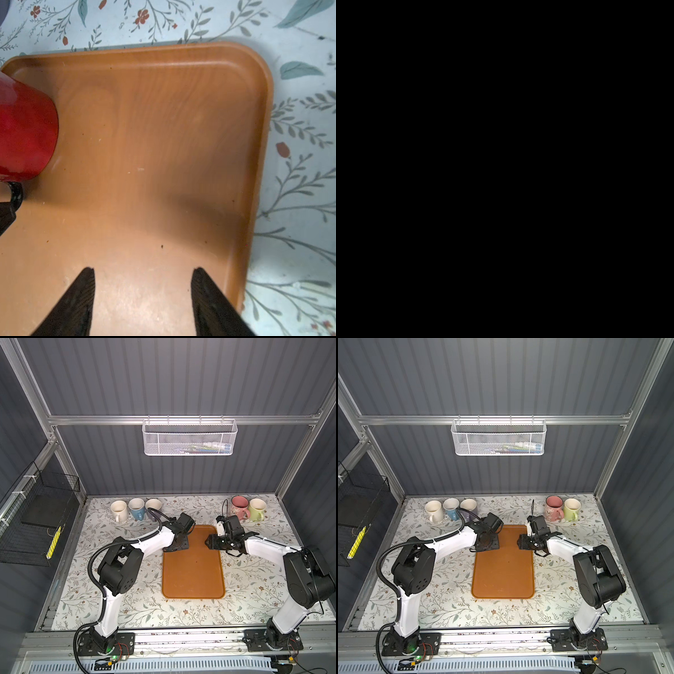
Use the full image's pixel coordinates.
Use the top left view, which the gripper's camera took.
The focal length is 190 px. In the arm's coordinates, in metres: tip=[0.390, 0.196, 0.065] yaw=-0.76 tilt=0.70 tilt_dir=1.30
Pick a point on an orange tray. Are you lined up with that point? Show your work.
Orange tray: pixel (146, 150)
Going straight down, the gripper lands at: (166, 252)
Offset right in the picture ~ -0.014 m
Offset up in the picture ~ 0.071 m
Picture right, in the arm's axes = (cos(yaw), sin(yaw)) = (cos(-0.76), sin(-0.76)) = (0.725, -0.689)
Picture up, in the arm's axes = (-sin(yaw), cos(yaw)) = (0.689, 0.725)
Move = offset right * picture right + offset up * picture up = -0.014 * (0.725, -0.689) + 0.071 * (0.689, 0.725) = (0.039, 0.061) m
Target = tip + move = (0.390, 0.196) + (0.039, 0.061) = (0.429, 0.257) m
Distance to move = sqrt(0.039**2 + 0.061**2) = 0.072 m
Lined up (within 0.02 m)? 0.072 >= 0.02, so no
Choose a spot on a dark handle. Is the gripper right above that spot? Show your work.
Dark handle: pixel (16, 194)
Going straight down, the gripper lands at: (166, 252)
Offset right in the picture ~ -0.145 m
Offset up in the picture ~ 0.040 m
Picture right, in the arm's axes = (cos(yaw), sin(yaw)) = (cos(-0.76), sin(-0.76)) = (0.725, -0.689)
Picture up, in the arm's axes = (-sin(yaw), cos(yaw)) = (0.689, 0.725)
Move = offset right * picture right + offset up * picture up = -0.145 * (0.725, -0.689) + 0.040 * (0.689, 0.725) = (-0.078, 0.129) m
Target = tip + move = (0.390, 0.196) + (-0.078, 0.129) = (0.312, 0.325) m
Distance to move = sqrt((-0.078)**2 + 0.129**2) = 0.151 m
Lined up (within 0.02 m)? 0.151 >= 0.02, so no
